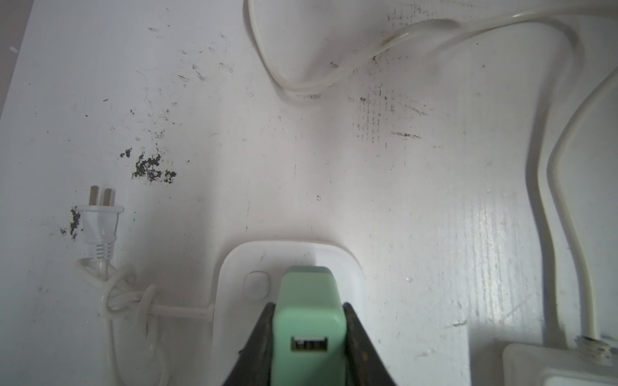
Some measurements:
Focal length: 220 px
Query: I'm checking: the point at (379, 98) further than 0.076 metres from the camera? (yes/no)
Result: yes
Query: When you look at this picture and think about how far things are from the camera, which would you say is nearer, the point at (465, 162) or the point at (94, 356)?
Result: The point at (465, 162) is closer to the camera.
Query: Find the real distance, not the image one, between the point at (459, 361) and the point at (379, 98).
Result: Looks like 0.182 metres.
Query: Please tell me the depth of the point at (360, 219) as seen from the camera.
Result: Depth: 0.165 metres.
Query: Okay, the point at (52, 149) versus the point at (459, 361): which one's closer to the camera?
Result: The point at (459, 361) is nearer the lens.
Query: Work out how far the point at (52, 149) is from the point at (94, 356).
Result: Roughly 0.200 metres in a straight line.
Query: At what distance from the camera does the point at (188, 146) appear?
Result: Approximately 0.202 metres.
Query: how far is it the point at (188, 146) to the point at (360, 219)
Result: Just about 0.165 metres.
